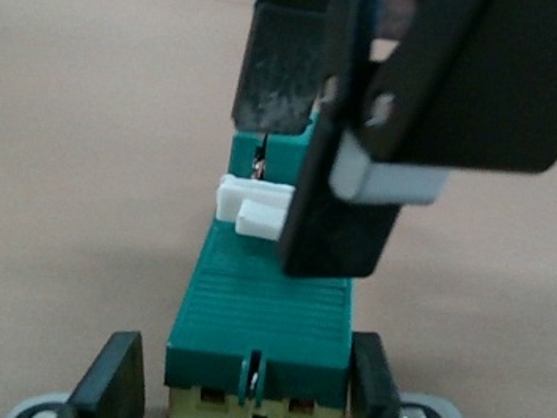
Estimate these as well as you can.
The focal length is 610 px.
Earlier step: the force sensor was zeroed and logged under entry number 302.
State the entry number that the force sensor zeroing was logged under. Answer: The force sensor zeroing was logged under entry number 302.
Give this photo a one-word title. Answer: Gripping
Need the farther of the spot at [444, 148] and the load switch at pixel [258, 313] from the camera. Answer: the load switch at pixel [258, 313]
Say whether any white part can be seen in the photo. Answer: Yes, there is one.
what is distance of the spot at [41, 134] to the camera Answer: about 11.5 inches
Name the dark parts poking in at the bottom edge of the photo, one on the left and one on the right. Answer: The gripper's fingers
